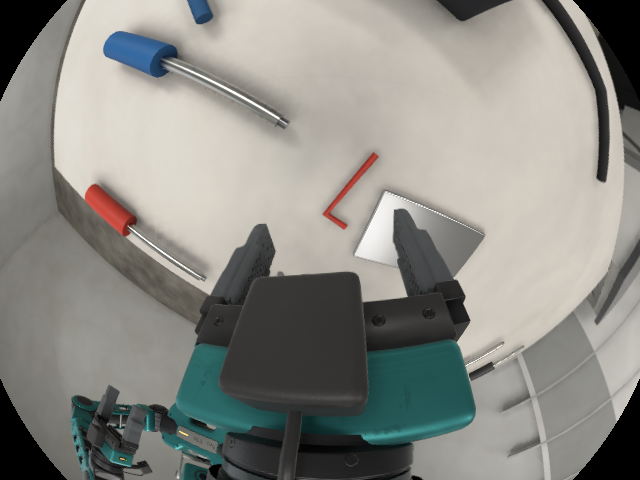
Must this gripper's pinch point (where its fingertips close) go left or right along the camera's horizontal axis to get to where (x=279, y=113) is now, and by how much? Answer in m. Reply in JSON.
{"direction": "left", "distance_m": 0.045}

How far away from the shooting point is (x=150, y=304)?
180.5cm

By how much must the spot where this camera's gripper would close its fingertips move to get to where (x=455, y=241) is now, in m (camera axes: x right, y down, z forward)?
(0.180, 0.009, 0.092)

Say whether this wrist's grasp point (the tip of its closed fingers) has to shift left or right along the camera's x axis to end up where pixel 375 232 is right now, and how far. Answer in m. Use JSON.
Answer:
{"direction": "right", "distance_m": 0.060}

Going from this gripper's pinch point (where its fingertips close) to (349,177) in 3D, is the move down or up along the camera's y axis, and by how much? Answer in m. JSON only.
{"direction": "up", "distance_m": 0.062}

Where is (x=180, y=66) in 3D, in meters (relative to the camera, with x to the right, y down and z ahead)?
(-0.141, -0.175, 0.126)

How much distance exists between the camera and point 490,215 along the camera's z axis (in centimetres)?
22.9

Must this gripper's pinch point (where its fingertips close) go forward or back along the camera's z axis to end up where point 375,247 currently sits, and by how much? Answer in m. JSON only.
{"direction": "forward", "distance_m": 0.106}

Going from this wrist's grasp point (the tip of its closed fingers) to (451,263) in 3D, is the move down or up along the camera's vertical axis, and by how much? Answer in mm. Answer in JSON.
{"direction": "down", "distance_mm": 42}

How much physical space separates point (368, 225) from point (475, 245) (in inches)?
6.79

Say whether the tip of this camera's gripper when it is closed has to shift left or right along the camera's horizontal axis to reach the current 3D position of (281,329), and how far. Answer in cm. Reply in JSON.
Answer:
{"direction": "left", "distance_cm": 1.7}

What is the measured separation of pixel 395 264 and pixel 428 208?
0.092 m

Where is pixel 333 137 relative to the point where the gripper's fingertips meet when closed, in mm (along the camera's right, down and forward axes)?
(6, -99, 40)

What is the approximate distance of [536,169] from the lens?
0.575 feet

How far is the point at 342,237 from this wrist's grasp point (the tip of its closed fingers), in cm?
11.3

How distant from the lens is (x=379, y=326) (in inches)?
2.46

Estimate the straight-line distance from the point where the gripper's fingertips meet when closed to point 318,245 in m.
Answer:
0.122

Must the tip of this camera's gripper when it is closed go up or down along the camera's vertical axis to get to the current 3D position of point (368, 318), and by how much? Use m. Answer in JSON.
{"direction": "down", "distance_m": 0.033}

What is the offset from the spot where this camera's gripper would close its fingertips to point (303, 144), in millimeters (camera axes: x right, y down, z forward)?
(-25, -93, 46)

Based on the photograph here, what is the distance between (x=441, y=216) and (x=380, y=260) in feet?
0.330
